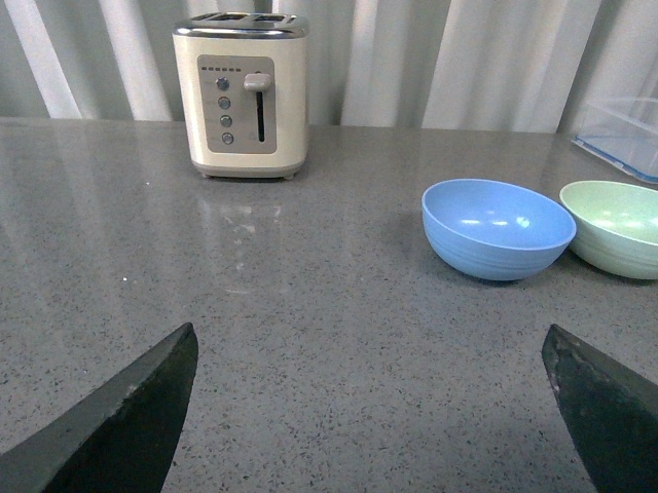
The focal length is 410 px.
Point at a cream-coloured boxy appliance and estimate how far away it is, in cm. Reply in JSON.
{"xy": [241, 62], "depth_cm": 44.9}
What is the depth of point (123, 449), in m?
0.070
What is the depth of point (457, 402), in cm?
26.1
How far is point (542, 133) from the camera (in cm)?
78.7
